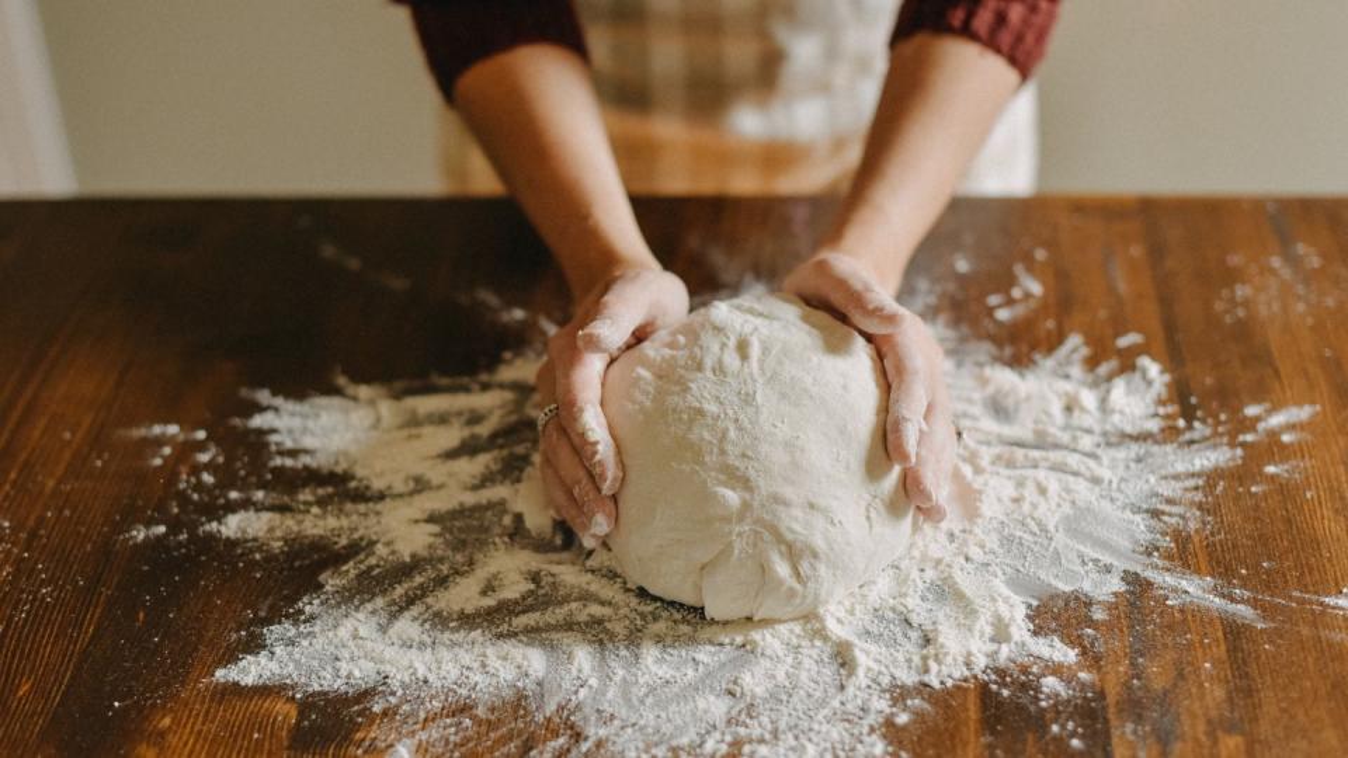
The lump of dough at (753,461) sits 119.5 cm from the camera.
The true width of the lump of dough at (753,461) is 20.0 cm.
